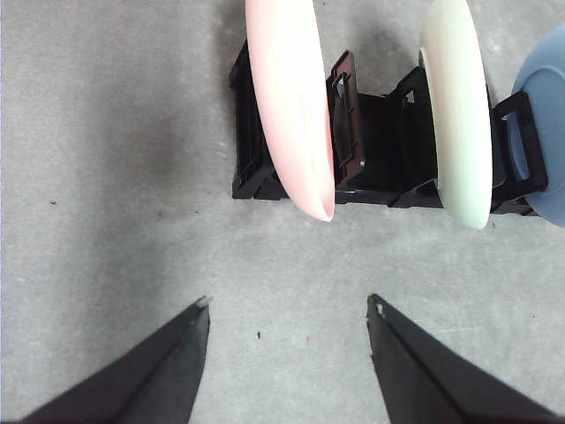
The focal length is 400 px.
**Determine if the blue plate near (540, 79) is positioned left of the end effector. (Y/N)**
N

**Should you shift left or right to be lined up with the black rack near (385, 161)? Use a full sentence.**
Relative to the gripper, the black rack near (385, 161) is on the right.

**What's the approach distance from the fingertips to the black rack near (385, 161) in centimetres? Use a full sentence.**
The remaining forward travel before the fingers are even with the black rack near (385, 161) is 30.0 centimetres.

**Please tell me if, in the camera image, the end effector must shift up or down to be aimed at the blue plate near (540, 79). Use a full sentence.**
To aim directly at the blue plate near (540, 79), the end effector must shift, in its own camera frame, up.

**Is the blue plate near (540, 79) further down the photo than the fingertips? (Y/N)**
N.

